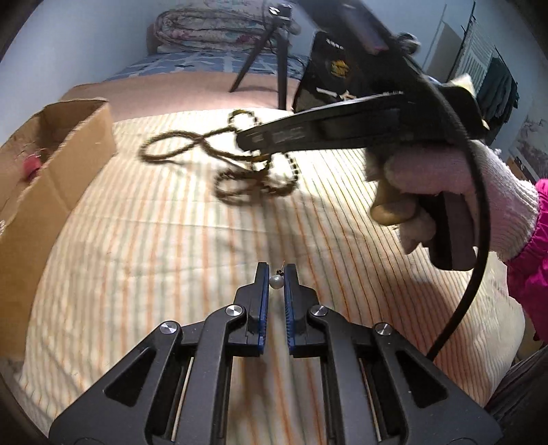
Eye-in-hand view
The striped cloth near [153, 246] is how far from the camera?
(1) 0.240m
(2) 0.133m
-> 2
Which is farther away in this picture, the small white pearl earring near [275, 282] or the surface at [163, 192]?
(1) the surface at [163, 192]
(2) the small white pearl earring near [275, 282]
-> 1
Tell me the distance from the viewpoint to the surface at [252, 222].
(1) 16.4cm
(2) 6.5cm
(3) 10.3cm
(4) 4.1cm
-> 1
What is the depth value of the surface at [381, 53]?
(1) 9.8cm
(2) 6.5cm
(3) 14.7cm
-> 2
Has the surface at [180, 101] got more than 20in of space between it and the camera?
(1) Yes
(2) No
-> 2
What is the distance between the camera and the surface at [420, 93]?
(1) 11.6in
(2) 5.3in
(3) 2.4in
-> 3
